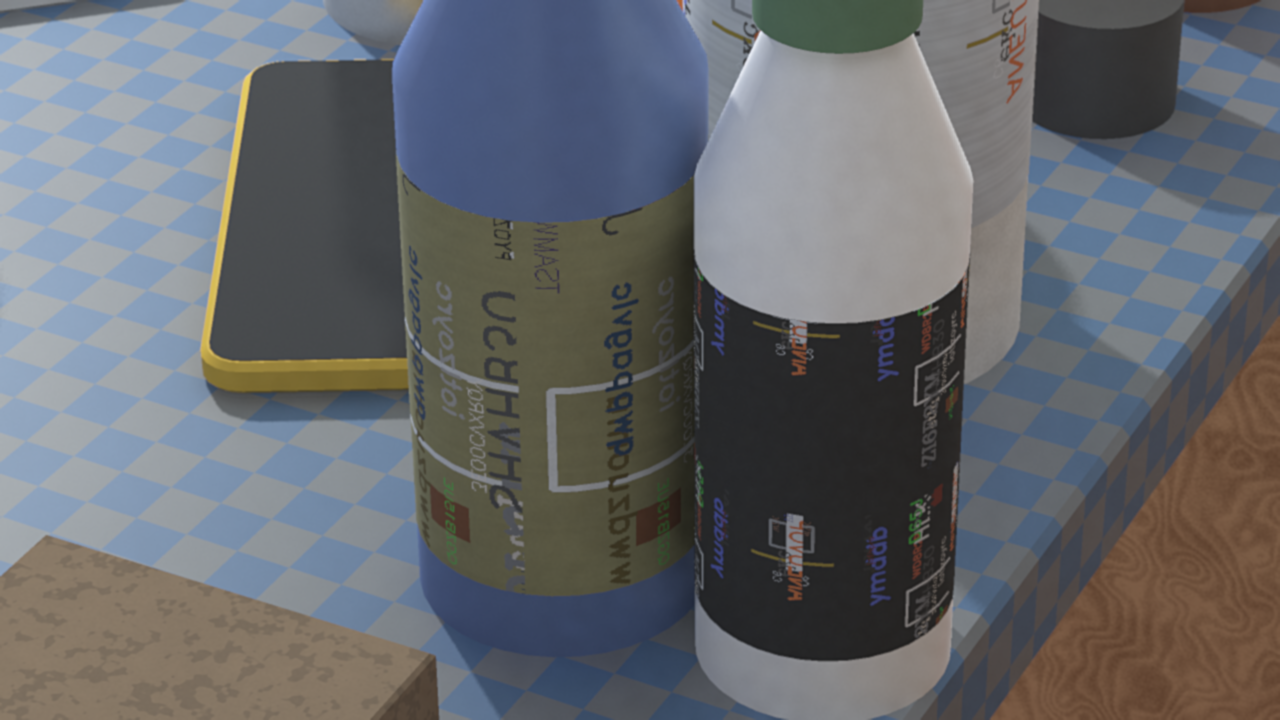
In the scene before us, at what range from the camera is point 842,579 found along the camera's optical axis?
0.647m

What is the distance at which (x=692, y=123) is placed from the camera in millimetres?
638

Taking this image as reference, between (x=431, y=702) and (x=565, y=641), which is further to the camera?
(x=565, y=641)

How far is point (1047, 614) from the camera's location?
2.391 feet

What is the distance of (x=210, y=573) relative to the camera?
0.709 m

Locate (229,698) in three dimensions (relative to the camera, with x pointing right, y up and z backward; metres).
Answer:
(-0.071, -0.058, -0.598)

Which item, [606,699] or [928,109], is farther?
[606,699]

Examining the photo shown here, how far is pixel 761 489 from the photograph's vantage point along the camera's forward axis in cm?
64.1

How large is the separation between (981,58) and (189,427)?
0.617ft

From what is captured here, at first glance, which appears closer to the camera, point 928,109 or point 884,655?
point 928,109

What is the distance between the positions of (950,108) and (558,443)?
124 mm

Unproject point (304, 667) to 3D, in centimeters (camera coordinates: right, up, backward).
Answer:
(-5.8, -5.3, -60.5)

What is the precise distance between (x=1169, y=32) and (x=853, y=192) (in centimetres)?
26.3

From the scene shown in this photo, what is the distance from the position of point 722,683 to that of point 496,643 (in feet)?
0.153

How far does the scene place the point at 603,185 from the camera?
62.8 cm

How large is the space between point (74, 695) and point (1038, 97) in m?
0.348

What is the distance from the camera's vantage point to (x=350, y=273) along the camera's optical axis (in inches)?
31.14

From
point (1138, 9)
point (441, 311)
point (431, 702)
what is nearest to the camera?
point (431, 702)

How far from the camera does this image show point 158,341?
78.3cm

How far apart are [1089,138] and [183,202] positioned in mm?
222

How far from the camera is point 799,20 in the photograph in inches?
23.54

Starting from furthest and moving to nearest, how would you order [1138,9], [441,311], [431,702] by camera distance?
1. [1138,9]
2. [441,311]
3. [431,702]

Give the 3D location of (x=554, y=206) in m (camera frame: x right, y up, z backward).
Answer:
(-0.015, 0.028, -0.629)
